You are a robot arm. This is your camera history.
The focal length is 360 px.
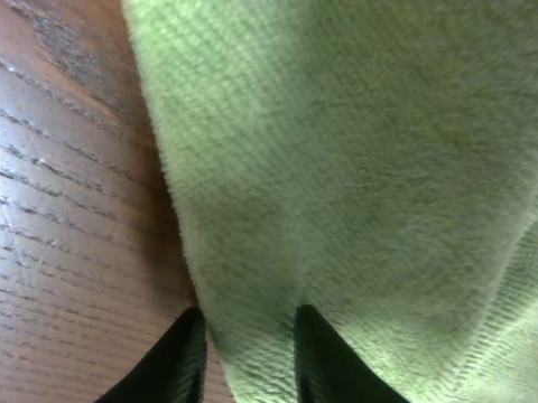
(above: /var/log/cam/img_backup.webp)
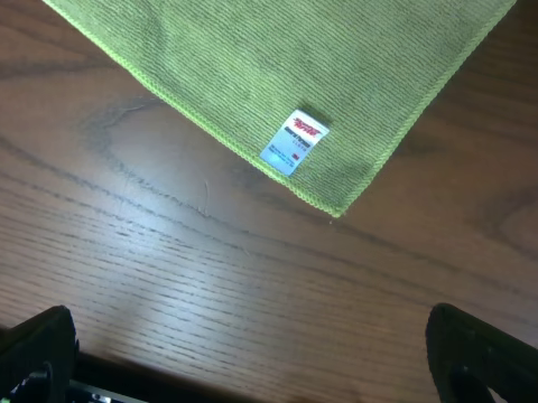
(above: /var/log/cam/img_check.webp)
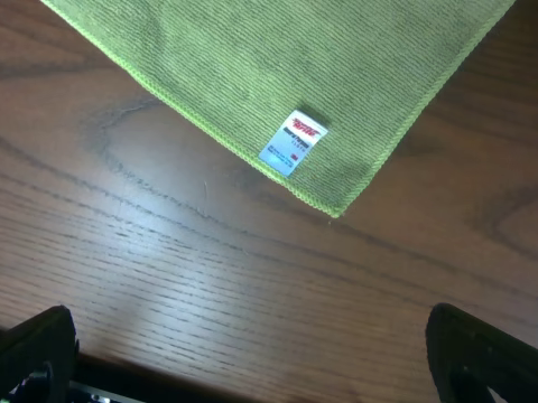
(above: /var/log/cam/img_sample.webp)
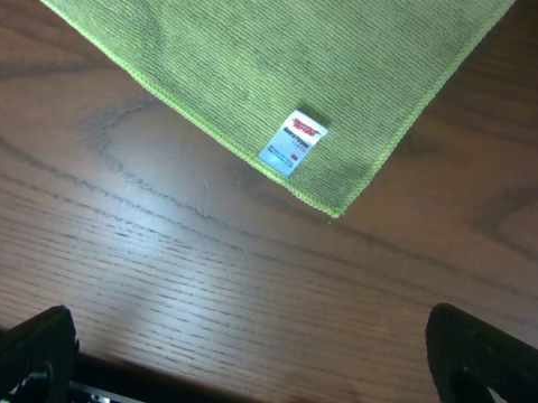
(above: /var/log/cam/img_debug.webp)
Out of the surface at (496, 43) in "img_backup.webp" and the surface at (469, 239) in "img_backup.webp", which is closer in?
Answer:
The surface at (496, 43) in "img_backup.webp"
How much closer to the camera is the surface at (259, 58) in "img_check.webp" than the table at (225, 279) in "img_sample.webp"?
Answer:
3.7 centimeters
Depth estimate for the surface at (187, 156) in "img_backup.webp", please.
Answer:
Approximately 7.3 centimeters
